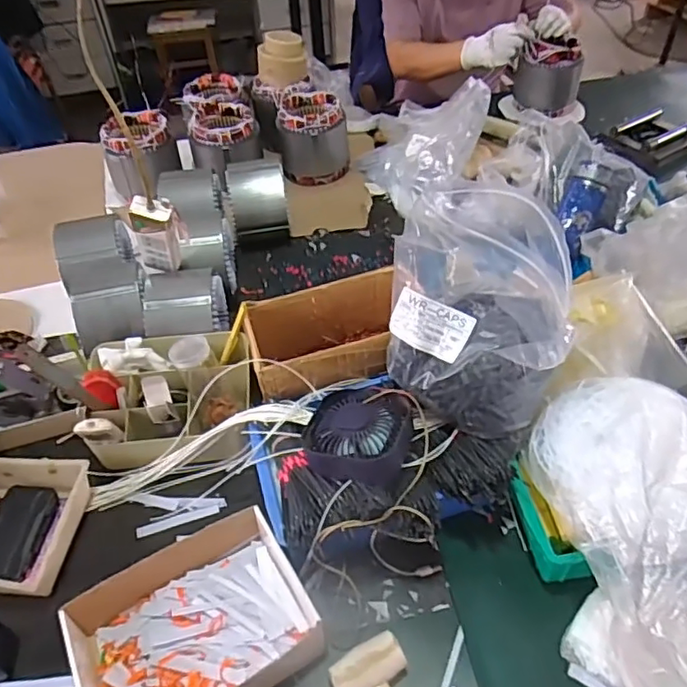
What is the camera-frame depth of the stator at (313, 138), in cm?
135.0
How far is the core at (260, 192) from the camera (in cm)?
118.6
